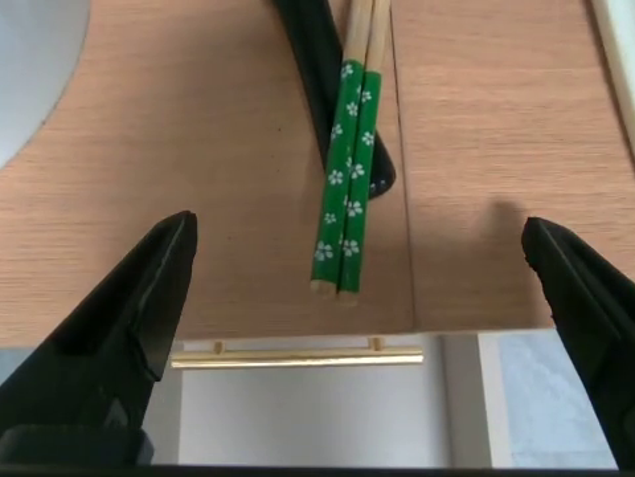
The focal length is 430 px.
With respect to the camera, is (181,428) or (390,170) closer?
(390,170)

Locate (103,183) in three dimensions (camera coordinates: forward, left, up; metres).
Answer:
(0.155, 0.075, 0.019)

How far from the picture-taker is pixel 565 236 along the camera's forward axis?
120 mm

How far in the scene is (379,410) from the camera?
518 millimetres

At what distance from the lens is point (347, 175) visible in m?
0.140

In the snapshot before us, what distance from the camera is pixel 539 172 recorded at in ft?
0.499

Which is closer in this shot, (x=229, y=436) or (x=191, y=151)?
(x=191, y=151)

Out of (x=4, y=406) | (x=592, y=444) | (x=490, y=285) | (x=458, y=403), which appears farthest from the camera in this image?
(x=592, y=444)

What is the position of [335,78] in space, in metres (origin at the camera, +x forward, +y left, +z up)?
(0.155, -0.007, 0.057)

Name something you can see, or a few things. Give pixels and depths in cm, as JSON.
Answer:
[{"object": "black utensil", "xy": [306, 53], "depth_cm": 15.7}]

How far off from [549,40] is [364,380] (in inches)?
17.41

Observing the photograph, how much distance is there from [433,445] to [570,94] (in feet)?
1.508

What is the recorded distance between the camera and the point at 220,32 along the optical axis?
173mm

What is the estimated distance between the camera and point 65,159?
15.7 cm

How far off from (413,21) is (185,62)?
0.306ft

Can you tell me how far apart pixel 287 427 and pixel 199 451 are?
0.106 metres

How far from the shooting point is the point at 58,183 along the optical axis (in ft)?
0.507

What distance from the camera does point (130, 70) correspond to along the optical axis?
0.167m
